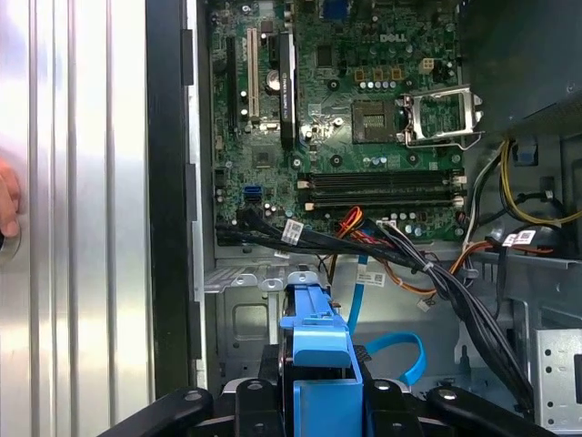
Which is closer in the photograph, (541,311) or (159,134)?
(159,134)

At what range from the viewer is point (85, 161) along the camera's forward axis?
0.37m

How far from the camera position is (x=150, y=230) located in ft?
0.64

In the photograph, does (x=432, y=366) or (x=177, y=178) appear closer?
(x=177, y=178)

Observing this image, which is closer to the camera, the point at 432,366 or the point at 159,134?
the point at 159,134

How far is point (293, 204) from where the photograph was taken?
0.35 m

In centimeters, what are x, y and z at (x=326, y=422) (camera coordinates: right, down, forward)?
(1.1, 6.0, 10.8)

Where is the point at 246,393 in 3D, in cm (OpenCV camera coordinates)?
(-1.2, 5.0, 10.6)

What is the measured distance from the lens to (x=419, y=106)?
0.35m

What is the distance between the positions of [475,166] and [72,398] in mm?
476

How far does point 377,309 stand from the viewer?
36.7 cm

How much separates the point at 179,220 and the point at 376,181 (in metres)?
0.21

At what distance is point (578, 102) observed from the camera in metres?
0.24

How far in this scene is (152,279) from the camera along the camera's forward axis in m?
0.19

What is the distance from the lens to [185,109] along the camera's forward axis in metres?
0.20

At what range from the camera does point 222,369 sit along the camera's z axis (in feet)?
1.19

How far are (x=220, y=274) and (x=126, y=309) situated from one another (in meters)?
0.15

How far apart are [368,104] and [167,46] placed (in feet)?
0.71

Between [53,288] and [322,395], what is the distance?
1.190ft

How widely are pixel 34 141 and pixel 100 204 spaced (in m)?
0.10

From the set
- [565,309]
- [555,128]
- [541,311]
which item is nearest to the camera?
[565,309]

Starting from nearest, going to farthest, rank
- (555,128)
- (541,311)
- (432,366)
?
(541,311) < (555,128) < (432,366)

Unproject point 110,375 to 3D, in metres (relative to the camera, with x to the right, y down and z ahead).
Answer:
(-0.184, 0.158, 0.369)
